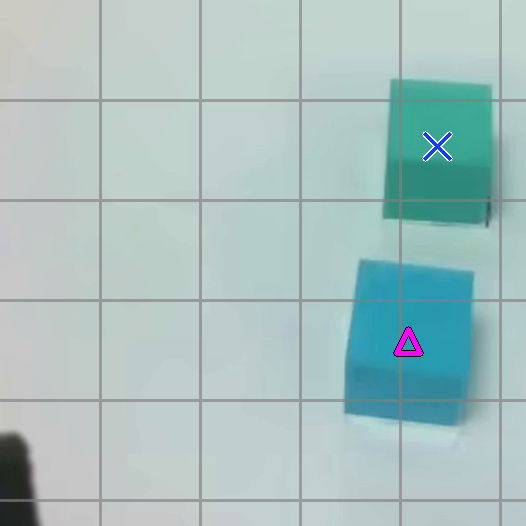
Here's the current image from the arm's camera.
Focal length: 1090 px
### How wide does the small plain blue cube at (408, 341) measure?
4.1 cm

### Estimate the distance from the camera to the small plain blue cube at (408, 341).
35.8 cm

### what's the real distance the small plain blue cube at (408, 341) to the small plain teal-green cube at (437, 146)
8.5 cm

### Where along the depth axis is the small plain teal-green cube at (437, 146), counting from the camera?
41.0 cm

